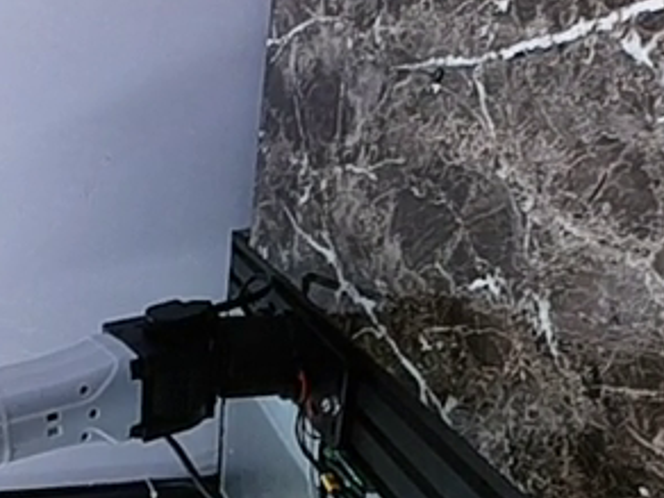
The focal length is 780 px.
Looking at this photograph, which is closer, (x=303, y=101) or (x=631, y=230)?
(x=631, y=230)

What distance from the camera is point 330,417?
0.53 meters

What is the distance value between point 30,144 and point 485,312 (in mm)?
481

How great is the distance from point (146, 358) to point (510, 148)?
27.5 cm

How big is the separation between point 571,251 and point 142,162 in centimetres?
49.5

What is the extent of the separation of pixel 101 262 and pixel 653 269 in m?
0.57

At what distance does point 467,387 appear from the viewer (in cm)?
38.8

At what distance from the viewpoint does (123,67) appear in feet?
2.27

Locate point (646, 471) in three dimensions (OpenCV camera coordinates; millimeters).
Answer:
(120, 82, 271)

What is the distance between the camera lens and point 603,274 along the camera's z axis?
29.8 cm

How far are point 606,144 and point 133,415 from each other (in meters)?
0.35

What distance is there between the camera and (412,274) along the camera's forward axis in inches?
17.47

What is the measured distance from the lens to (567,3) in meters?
0.32

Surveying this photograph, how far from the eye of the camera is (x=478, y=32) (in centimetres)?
38.1

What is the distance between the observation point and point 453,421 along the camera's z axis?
15.71 inches

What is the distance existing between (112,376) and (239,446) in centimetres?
30.6

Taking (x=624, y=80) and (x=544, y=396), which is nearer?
(x=624, y=80)

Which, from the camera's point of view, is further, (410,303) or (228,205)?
(228,205)

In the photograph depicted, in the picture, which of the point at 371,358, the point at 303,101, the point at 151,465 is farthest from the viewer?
the point at 151,465

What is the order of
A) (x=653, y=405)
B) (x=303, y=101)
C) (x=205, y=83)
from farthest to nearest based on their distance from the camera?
(x=205, y=83) > (x=303, y=101) > (x=653, y=405)

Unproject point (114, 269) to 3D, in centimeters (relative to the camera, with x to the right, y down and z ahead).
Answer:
(-21.0, 1.8, 73.5)

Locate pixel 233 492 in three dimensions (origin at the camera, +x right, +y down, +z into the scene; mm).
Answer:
(-104, 254, 784)

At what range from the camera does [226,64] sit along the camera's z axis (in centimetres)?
72.1
